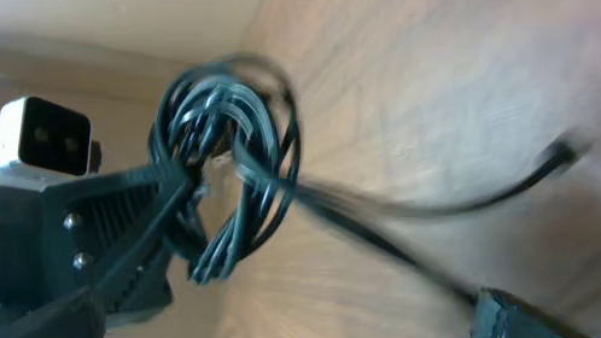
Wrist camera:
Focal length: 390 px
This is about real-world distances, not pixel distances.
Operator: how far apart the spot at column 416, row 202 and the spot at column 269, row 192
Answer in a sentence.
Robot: I'd say 0.131 meters.
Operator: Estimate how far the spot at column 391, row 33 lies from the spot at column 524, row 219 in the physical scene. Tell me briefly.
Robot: ~0.173 meters
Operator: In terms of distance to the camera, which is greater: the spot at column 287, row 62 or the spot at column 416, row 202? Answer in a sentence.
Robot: The spot at column 287, row 62 is more distant.
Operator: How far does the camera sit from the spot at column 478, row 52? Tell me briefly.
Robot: Maybe 0.211 meters.
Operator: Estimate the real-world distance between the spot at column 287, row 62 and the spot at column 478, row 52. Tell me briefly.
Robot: ~0.339 meters
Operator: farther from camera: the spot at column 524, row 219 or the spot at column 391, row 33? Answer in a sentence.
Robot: It's the spot at column 391, row 33.
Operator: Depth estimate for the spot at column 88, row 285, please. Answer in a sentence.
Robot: Its depth is about 0.166 meters.
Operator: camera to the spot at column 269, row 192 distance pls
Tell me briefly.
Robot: Depth: 0.151 meters.
